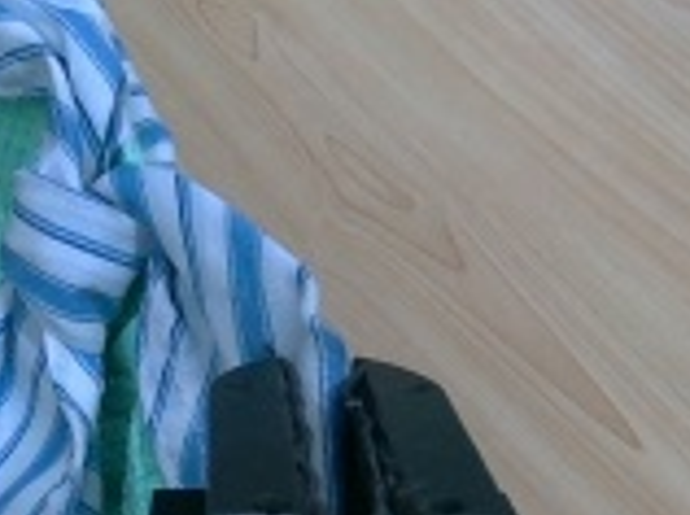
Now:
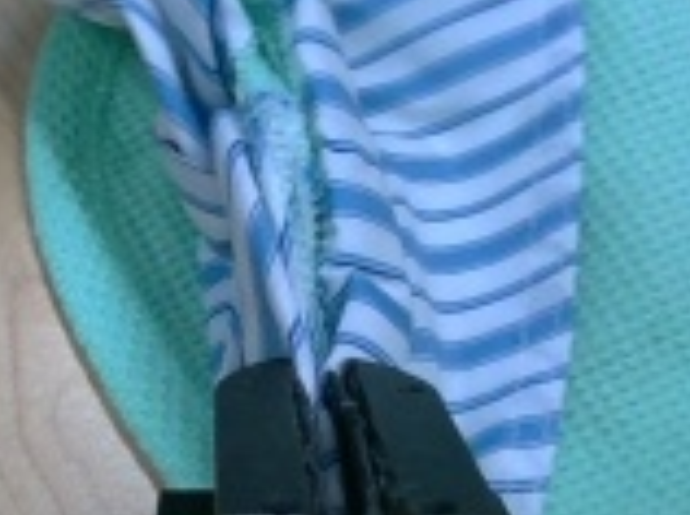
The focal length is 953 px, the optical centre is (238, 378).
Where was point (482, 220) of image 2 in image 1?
out of view
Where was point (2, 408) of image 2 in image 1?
out of view
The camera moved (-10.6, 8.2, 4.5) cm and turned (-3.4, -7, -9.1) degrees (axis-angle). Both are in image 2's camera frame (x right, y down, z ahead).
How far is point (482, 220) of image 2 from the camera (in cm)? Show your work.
Same point in image 1: out of view, so can't triangulate
Depth ≈ 14.0 cm
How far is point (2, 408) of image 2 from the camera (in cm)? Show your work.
Same point in image 1: out of view, so can't triangulate
Depth ≈ 14.2 cm
